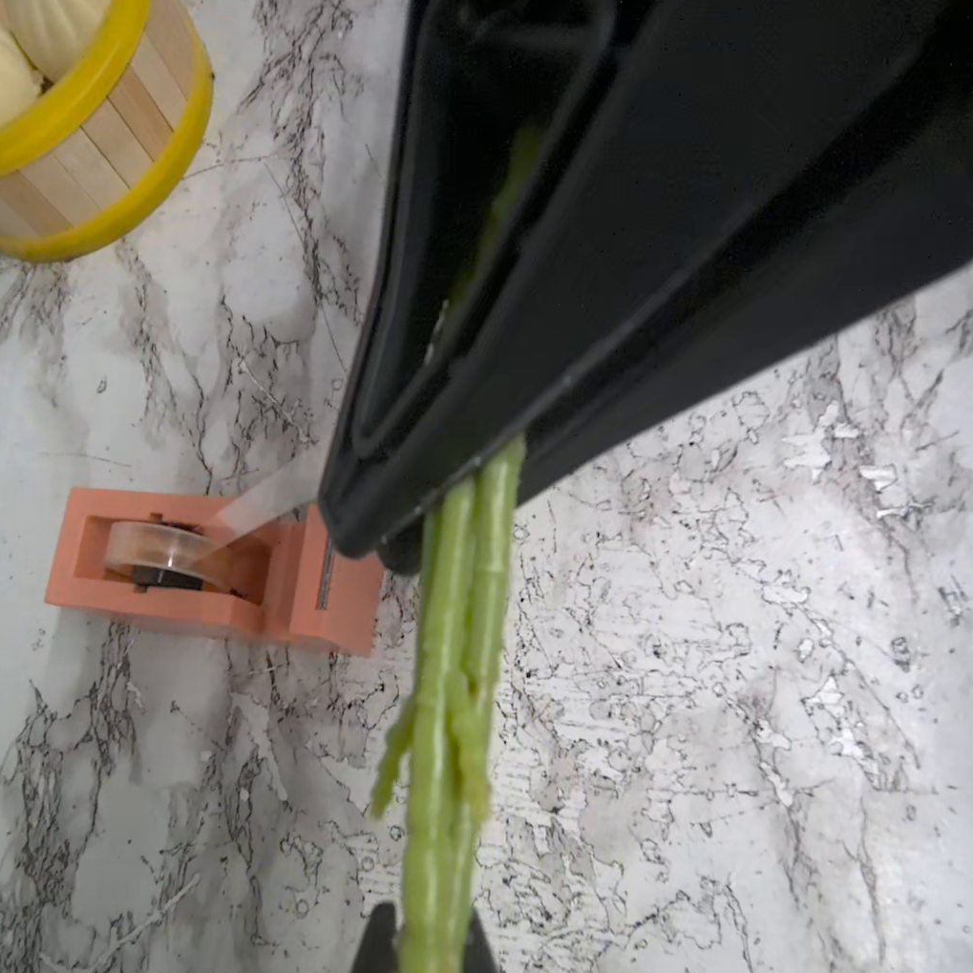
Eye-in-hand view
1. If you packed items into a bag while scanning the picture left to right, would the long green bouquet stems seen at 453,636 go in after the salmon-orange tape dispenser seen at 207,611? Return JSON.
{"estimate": "yes"}
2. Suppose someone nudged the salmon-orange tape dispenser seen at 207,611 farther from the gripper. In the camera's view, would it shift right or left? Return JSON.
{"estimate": "left"}
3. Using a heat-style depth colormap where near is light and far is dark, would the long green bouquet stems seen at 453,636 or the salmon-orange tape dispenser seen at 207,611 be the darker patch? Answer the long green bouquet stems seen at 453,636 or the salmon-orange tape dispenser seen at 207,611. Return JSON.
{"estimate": "the salmon-orange tape dispenser"}
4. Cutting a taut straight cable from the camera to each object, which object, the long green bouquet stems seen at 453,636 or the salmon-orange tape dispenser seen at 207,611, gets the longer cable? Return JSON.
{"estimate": "the salmon-orange tape dispenser"}
